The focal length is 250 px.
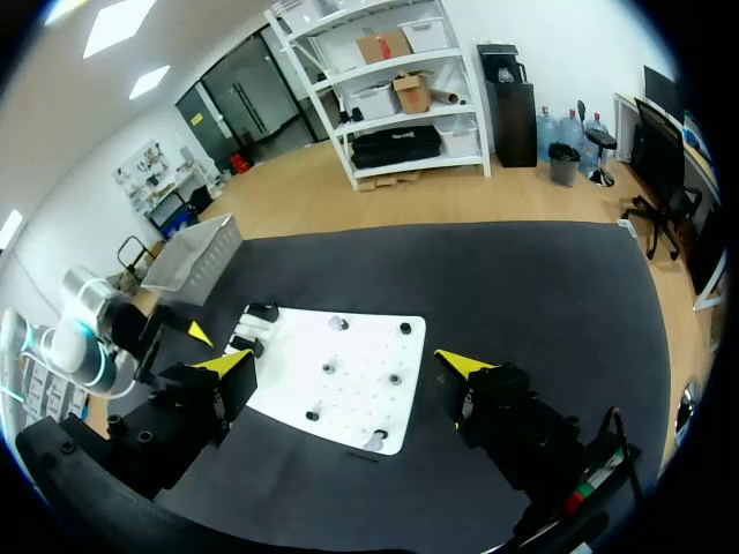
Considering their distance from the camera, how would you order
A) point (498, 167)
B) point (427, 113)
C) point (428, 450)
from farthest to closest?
point (498, 167)
point (427, 113)
point (428, 450)

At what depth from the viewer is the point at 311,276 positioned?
402 millimetres

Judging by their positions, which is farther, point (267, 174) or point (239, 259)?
point (267, 174)

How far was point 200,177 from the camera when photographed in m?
4.254

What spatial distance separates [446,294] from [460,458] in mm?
194

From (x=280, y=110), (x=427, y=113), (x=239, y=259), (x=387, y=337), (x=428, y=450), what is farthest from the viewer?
(x=280, y=110)

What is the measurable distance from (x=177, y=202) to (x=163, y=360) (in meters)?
4.499

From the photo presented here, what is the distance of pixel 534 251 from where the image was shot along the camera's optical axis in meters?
0.272

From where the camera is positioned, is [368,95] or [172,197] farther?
[172,197]

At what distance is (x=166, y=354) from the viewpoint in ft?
1.345

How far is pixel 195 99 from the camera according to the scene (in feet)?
10.563

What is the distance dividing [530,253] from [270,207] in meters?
2.670

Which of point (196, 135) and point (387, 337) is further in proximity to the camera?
point (196, 135)

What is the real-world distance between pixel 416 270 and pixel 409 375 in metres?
0.148

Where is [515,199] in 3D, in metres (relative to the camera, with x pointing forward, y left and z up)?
(1.341, -1.096, 0.477)

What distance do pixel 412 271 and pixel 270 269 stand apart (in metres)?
0.276

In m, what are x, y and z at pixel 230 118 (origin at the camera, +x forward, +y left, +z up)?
(3.565, 2.336, 2.881)

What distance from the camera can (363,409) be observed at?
0.227 metres

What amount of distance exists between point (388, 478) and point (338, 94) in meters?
2.432

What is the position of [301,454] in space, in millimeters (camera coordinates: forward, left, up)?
(214, 58, -209)

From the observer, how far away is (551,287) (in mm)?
230

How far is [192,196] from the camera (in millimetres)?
4036

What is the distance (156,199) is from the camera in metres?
3.402
